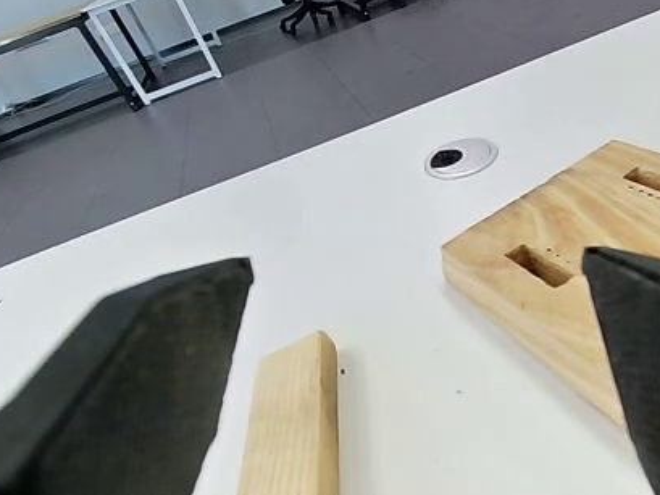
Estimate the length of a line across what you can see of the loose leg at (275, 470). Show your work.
True span ≈ 4.0 cm
Edges: (241, 470), (339, 470)
Span in the image = 339 − 241 = 98 px
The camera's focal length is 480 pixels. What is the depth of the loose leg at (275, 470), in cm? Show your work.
Distance = focal length × true span ÷ span in the image = 480 × 4.0 ÷ 98 = 19.6 cm
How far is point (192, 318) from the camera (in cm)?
7.6
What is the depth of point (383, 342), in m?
0.258
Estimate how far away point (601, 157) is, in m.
0.287
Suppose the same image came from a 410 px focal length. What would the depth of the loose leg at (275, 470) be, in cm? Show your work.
Distance = focal length × true span ÷ span in the image = 410 × 4.0 ÷ 98 = 16.7 cm
